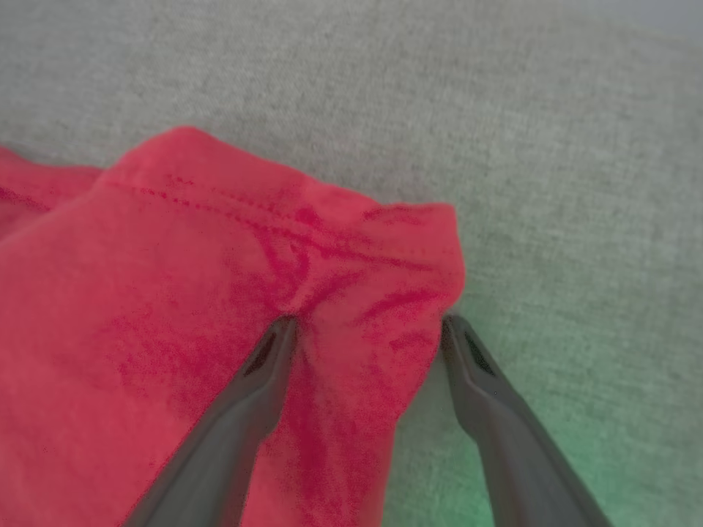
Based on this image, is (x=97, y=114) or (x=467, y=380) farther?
(x=97, y=114)

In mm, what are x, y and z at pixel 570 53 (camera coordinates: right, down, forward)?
(76, -73, 121)

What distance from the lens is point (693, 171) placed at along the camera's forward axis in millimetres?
110

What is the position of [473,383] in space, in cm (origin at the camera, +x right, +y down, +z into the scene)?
(2.7, 2.7, 8.1)

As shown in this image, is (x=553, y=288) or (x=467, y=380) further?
(x=553, y=288)

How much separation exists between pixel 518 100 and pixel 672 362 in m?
0.095

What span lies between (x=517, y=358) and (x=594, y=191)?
0.194 feet

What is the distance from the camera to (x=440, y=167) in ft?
0.397

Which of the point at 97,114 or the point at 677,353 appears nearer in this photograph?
the point at 677,353

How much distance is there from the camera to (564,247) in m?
0.113

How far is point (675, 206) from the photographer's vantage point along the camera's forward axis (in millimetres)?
110

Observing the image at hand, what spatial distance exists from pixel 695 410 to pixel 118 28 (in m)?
0.240

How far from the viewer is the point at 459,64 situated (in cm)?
12.4

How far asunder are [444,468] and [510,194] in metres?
0.088

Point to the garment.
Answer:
(302, 241)

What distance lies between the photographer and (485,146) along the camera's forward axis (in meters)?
0.120

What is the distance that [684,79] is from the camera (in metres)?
0.116

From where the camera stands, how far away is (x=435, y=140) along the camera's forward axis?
0.122m
